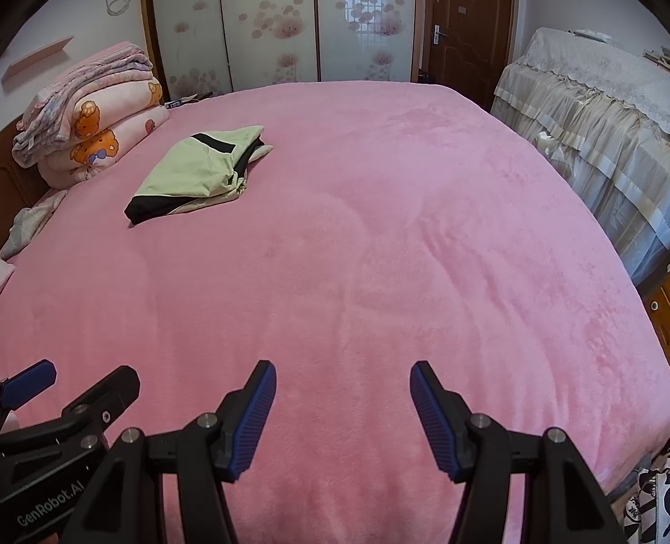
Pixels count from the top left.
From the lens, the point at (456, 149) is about 24 in away.
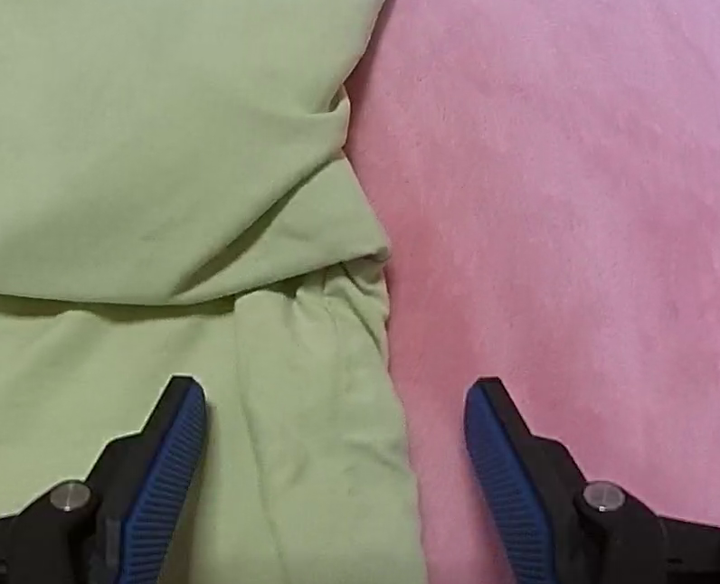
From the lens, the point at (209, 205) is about 6 in away.
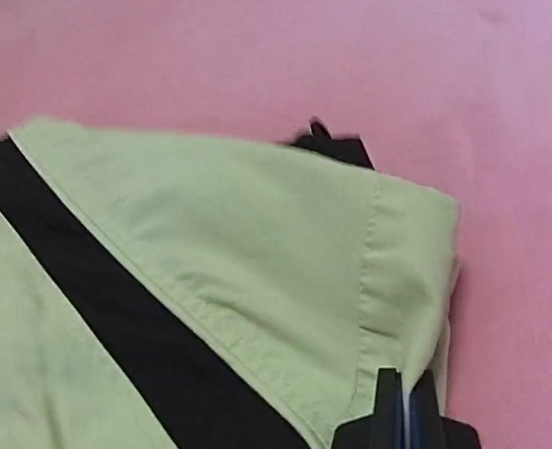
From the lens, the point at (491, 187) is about 6 in away.
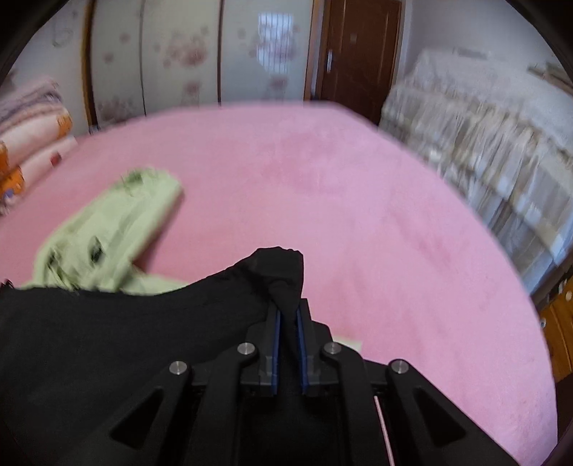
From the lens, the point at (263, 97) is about 62 in away.
